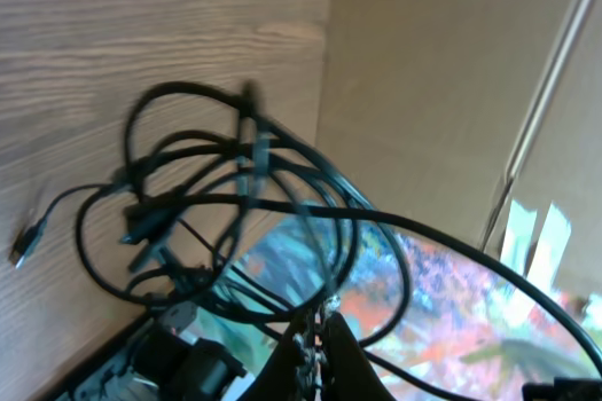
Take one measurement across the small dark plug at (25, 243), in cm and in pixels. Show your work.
True span ~ 4.3 cm
Opposite edges: (13, 264), (37, 223)
Span in pixels = sqrt((37 - 13)**2 + (264 - 223)**2) = 48 px
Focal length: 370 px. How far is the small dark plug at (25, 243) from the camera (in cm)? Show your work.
Depth = focal length * true span / span in pixels = 370 * 4.3 / 48 = 33.1 cm
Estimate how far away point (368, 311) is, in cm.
112.3
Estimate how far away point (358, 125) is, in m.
0.848
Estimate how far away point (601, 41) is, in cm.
59.6
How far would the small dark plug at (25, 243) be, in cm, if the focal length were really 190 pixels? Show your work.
Depth = focal length * true span / span in pixels = 190 * 4.3 / 48 = 17.0 cm
